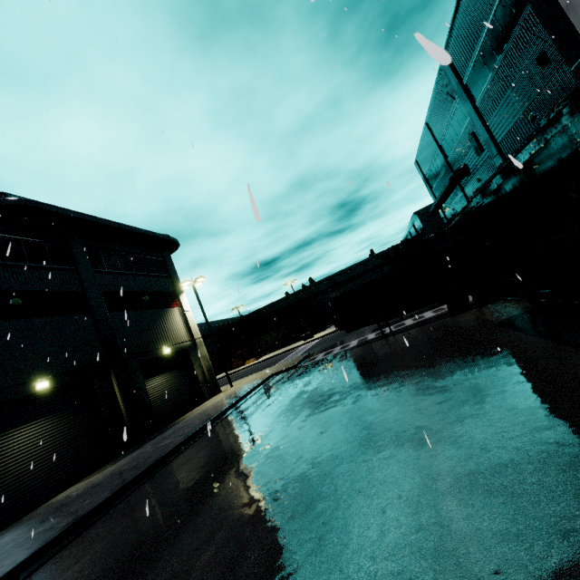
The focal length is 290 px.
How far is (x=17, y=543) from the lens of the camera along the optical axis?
26.8 ft

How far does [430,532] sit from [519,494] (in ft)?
3.62

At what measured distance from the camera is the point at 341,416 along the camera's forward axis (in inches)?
318

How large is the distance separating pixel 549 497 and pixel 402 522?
1620 mm

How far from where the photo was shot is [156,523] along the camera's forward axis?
253 inches

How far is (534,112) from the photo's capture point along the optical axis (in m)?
14.0

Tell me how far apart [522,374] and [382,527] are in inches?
179

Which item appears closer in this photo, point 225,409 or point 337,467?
point 337,467

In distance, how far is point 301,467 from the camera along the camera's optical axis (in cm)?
615

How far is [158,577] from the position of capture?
14.9 ft

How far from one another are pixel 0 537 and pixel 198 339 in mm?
15655

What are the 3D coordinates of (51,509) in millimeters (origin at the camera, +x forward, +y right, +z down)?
(10203, -8402, 7732)

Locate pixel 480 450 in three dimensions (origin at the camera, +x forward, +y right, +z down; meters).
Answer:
(4.30, 2.83, 2.39)

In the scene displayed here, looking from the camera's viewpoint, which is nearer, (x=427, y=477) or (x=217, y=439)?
(x=427, y=477)

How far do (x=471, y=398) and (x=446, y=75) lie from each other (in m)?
22.6

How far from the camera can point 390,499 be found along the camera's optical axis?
13.4 ft

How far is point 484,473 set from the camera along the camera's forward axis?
3.84 m

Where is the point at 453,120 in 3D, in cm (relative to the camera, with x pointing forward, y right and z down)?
(2205, 1244, -1292)

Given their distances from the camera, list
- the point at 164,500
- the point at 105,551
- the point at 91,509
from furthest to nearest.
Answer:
the point at 91,509 → the point at 164,500 → the point at 105,551

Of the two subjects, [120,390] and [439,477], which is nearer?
[439,477]

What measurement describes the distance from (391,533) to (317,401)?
7025 millimetres

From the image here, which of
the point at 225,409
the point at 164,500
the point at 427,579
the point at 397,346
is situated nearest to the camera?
the point at 427,579

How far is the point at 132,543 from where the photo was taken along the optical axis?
598 cm
